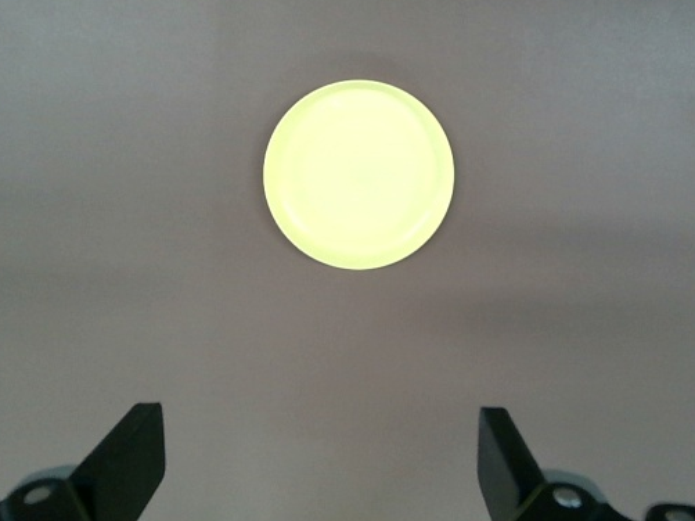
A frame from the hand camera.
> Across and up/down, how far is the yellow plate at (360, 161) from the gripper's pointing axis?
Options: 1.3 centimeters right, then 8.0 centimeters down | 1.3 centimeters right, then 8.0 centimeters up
1.3 centimeters right, then 8.0 centimeters up
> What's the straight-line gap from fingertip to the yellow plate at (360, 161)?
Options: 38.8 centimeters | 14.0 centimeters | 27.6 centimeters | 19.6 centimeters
38.8 centimeters
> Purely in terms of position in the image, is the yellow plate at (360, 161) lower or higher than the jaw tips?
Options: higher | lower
higher
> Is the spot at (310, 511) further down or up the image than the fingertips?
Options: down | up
down
